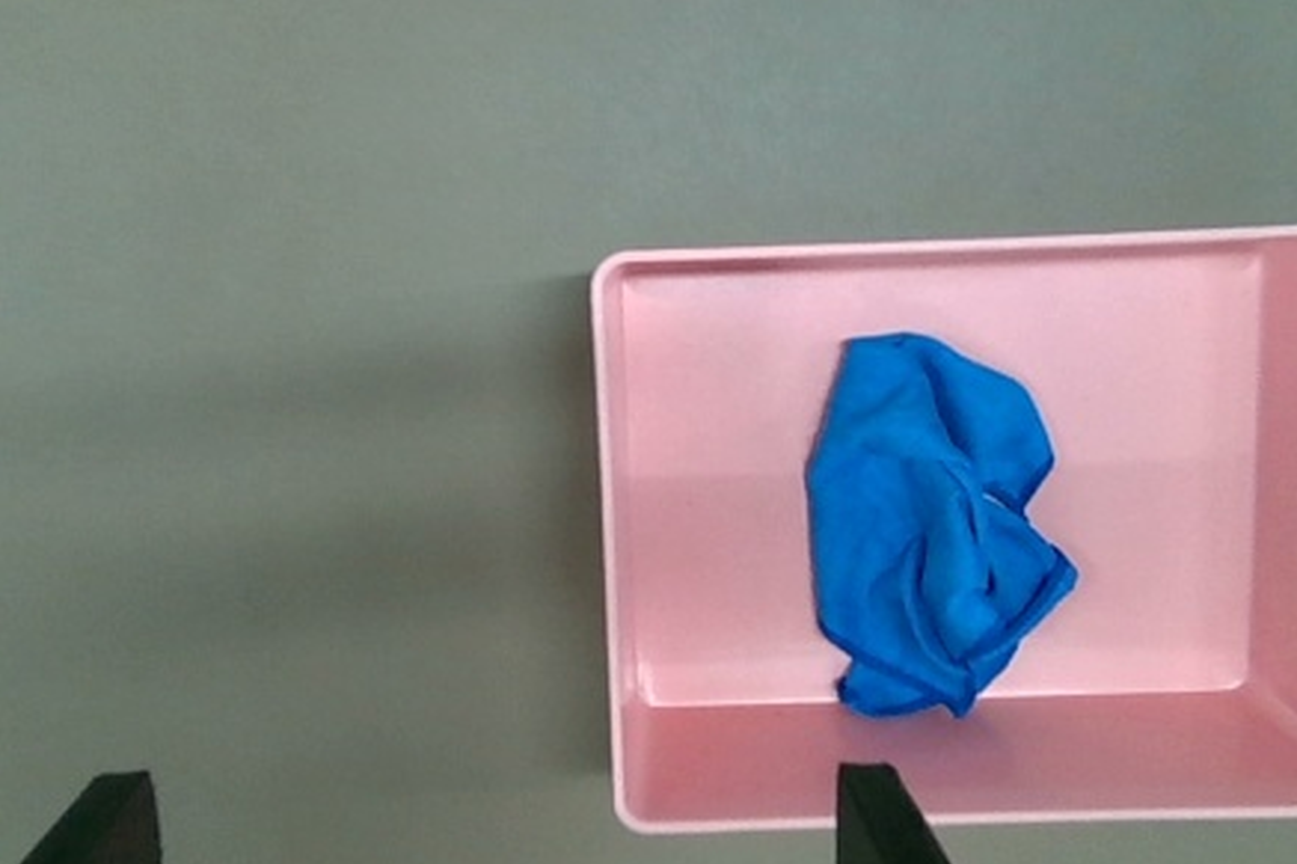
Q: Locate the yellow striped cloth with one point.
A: I can't see the yellow striped cloth here.
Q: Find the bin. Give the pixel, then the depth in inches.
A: column 1016, row 782, 19.0 inches
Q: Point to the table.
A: column 482, row 815
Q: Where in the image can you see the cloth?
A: column 933, row 521
